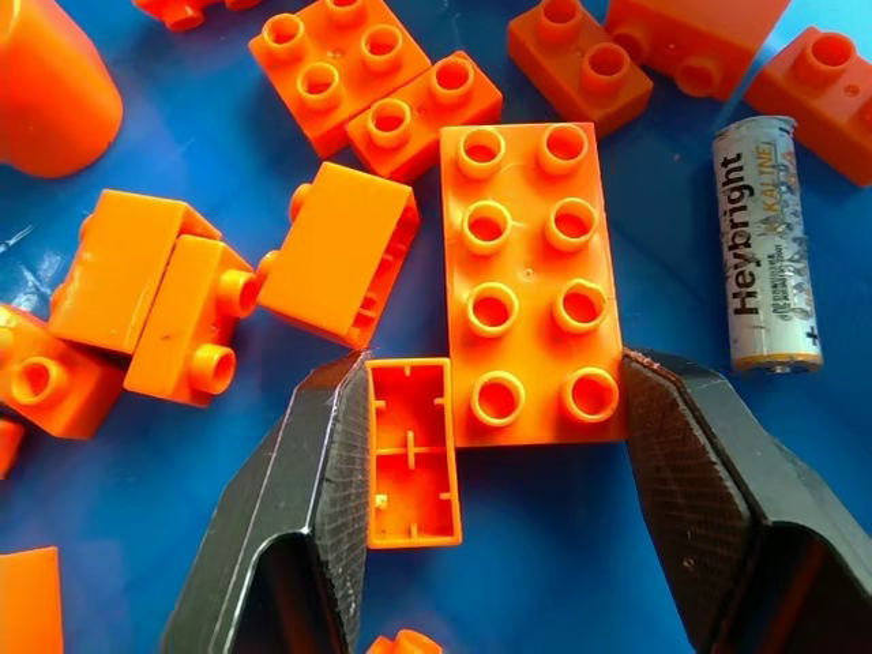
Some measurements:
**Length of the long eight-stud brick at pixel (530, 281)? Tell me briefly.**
Maybe 0.060 m.

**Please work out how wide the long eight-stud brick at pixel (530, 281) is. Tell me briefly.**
I'd estimate 0.031 m.

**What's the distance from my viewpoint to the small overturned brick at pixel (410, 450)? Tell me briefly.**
About 0.094 m.

